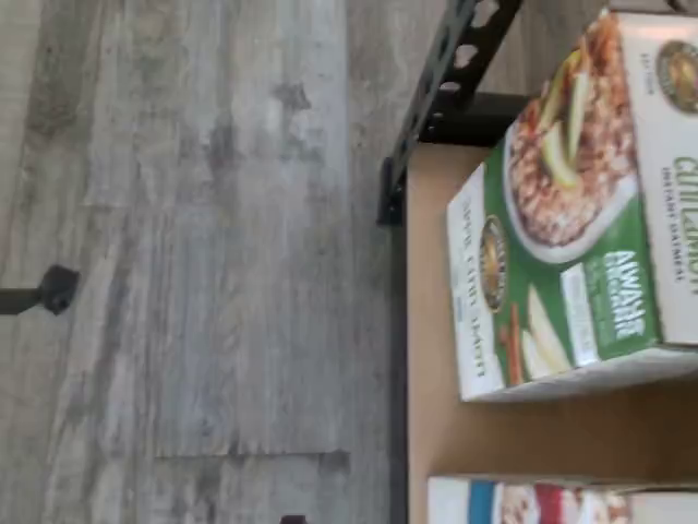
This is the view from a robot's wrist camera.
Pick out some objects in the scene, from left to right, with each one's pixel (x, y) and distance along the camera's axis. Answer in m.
- black metal shelf frame: [445, 106], 0.411 m
- green oatmeal box: [574, 246], 0.253 m

